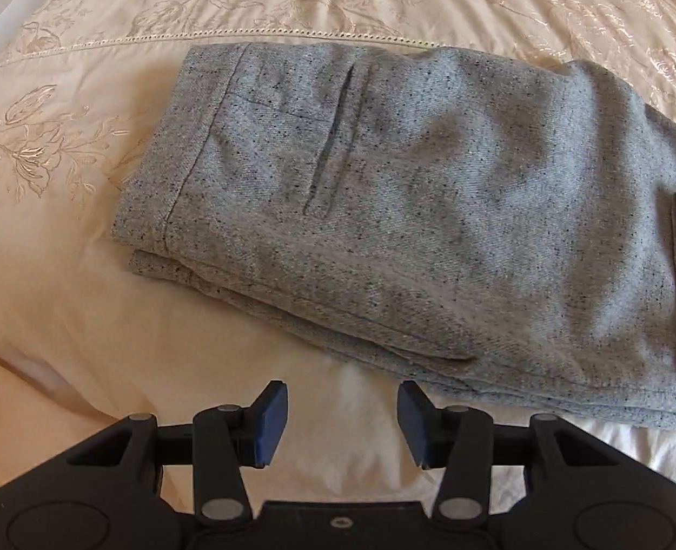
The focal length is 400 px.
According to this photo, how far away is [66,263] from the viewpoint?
8.50 inches

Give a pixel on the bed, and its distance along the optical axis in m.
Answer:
(42, 289), 0.215 m

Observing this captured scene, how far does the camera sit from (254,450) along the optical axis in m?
0.093

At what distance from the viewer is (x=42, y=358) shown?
0.684 feet

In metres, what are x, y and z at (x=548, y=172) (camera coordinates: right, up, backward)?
(0.121, 0.061, -0.206)

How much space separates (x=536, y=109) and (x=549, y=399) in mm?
168

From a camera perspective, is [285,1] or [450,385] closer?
[450,385]

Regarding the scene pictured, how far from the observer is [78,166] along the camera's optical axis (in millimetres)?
230

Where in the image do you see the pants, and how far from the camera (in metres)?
(437, 225), 0.198 metres

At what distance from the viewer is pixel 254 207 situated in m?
0.193

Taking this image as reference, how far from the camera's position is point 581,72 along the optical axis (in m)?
0.230

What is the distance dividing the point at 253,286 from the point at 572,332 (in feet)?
0.546

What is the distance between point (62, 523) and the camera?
0.149 feet

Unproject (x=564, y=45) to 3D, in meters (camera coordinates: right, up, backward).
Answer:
(0.186, 0.195, -0.257)

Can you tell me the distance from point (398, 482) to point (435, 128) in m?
0.188

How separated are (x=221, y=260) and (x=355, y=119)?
10.5cm

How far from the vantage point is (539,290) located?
195 mm

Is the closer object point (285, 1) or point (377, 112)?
point (377, 112)
